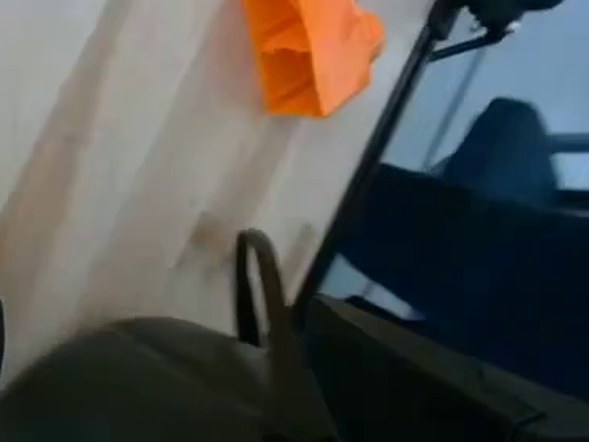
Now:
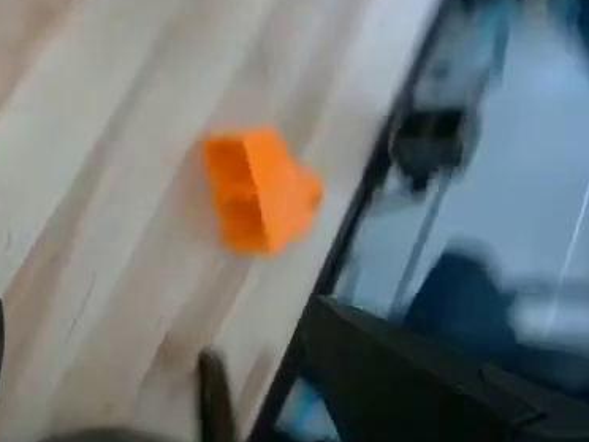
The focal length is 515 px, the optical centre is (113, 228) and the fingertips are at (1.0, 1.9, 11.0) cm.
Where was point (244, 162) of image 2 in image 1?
[293, 5]
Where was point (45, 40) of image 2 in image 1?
out of view
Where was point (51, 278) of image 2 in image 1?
[69, 160]
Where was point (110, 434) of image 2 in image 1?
[145, 332]
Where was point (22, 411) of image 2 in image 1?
[47, 304]
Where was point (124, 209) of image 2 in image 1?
[151, 73]
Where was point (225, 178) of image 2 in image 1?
[269, 28]
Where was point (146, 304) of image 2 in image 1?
[179, 181]
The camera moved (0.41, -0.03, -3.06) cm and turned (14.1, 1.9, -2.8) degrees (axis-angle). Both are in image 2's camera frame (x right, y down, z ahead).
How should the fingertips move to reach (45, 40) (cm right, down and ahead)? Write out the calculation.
Same point in image 1: out of view, so can't triangulate
Depth ~ 21.5 cm
Right of the camera = (x - centre x) * depth / focal length = (45 - 113) * 21.5 / 515 = -2.8 cm
Down from the camera = (y - centre y) * depth / focal length = (40 - 228) * 21.5 / 515 = -7.8 cm
From the fingertips = (right, down, depth) - fingertips = (-2.8, -7.8, 21.5) - (1.0, 1.9, 11.0) = (-3.8, -9.7, 10.5) cm
Between the fingers? no
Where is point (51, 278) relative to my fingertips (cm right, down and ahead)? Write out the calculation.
Same point in image 1: (69, 160)
Lens distortion: small
Corrected for the turn = (69, 160) rotated by (-14.1, -1.9, 2.8) degrees = (52, 285)
Disparity in y = 285 - 278 = 7 px, too small to triangulate
Depth ~ 22.5 cm
Right of the camera = (x - centre x) * depth / focal length = (51 - 113) * 22.5 / 515 = -2.7 cm
Down from the camera = (y - centre y) * depth / focal length = (278 - 228) * 22.5 / 515 = 2.2 cm
From the fingertips = (right, down, depth) - fingertips = (-2.7, 2.2, 22.5) - (1.0, 1.9, 11.0) = (-3.7, 0.3, 11.5) cm
Between the fingers? no
